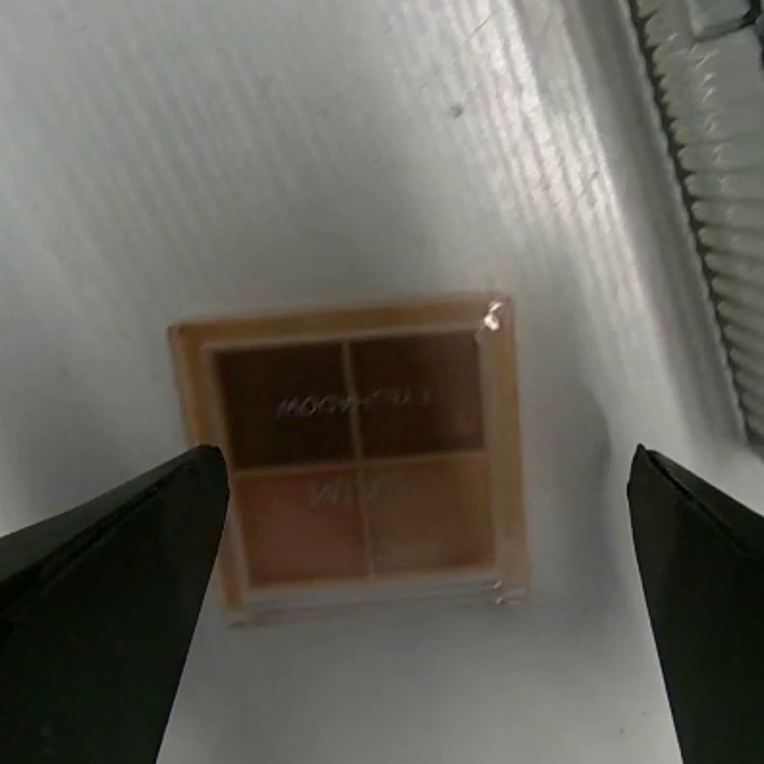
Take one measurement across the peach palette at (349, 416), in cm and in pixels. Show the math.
True size ≈ 6.3 cm
Opposite edges: (340, 310), (366, 600)
Size in pixels = √((366 − 340)² + (600 − 310)²) = 291 px
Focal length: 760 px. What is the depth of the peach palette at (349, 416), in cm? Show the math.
Distance from the camera = focal length × true size ÷ size in pixels = 760 × 6.3 ÷ 291 = 16.5 cm
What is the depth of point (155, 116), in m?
0.143
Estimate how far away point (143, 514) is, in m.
0.112
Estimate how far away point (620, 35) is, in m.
0.142
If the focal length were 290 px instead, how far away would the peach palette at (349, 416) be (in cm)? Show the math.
Distance from the camera = focal length × true size ÷ size in pixels = 290 × 6.3 ÷ 291 = 6.3 cm
